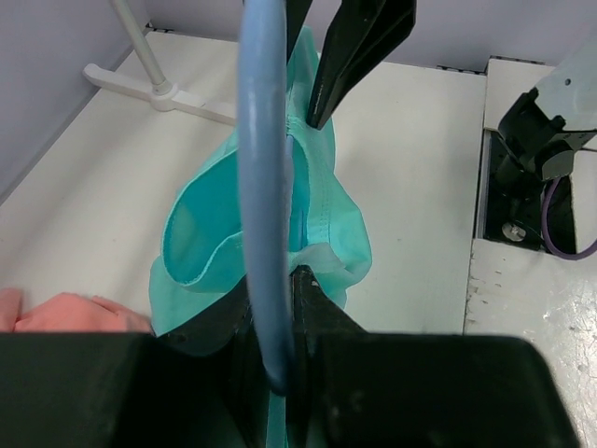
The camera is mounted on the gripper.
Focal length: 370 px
Between pixel (81, 39) and pixel (575, 399), the one more in the foreground is pixel (575, 399).
In this image, the depth of pixel (569, 51) is roughly 0.623 m.
Measured from the camera, pixel (478, 181) is 0.535 m away.
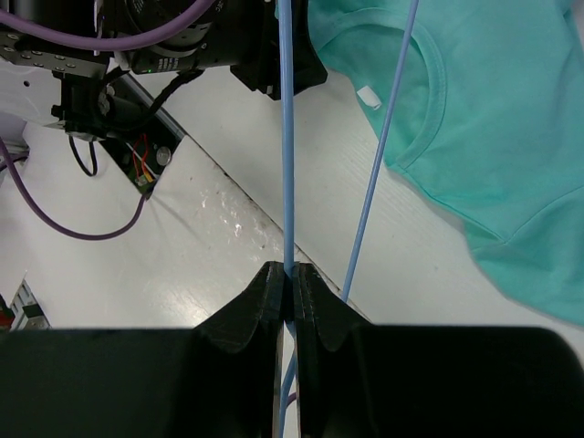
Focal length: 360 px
Between pixel (121, 185) and pixel (223, 248), the one more in the foreground is pixel (223, 248).
In this image, the depth of pixel (221, 172) is roughly 0.505 m.
Measured from the camera, pixel (383, 119) is 0.382 m away.
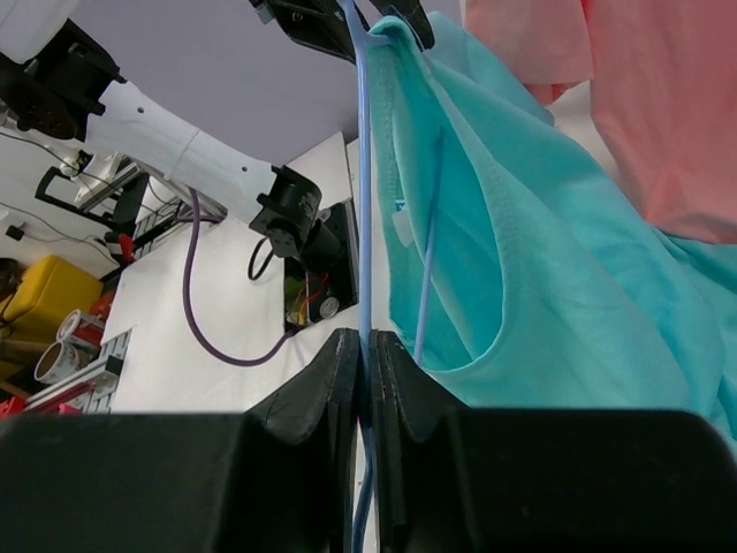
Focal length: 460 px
Between pixel (272, 381) and pixel (147, 354), the one more in the foreground is pixel (272, 381).
In this image, the depth of pixel (156, 320) is roughly 0.825 m.
Measured from the camera, pixel (19, 63) is 0.392 m away.
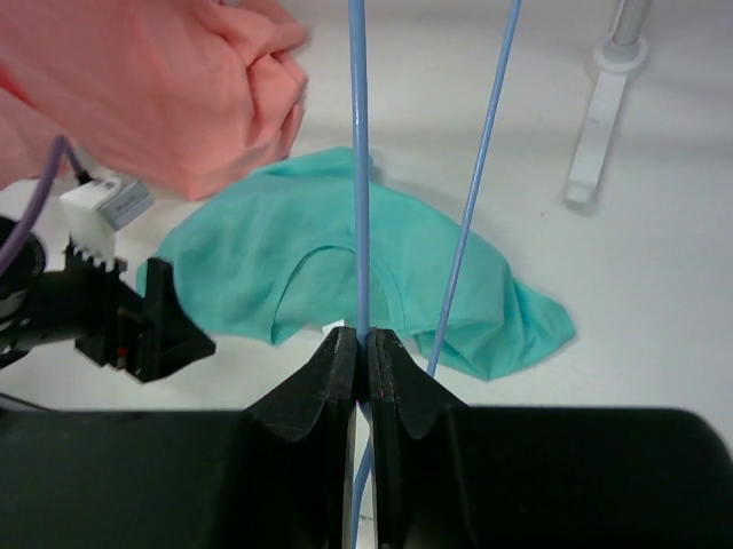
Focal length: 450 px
In this image, the depth of pixel (236, 245) is roughly 0.519 m.
Measured from the camera, pixel (235, 85) is 0.601 m away.
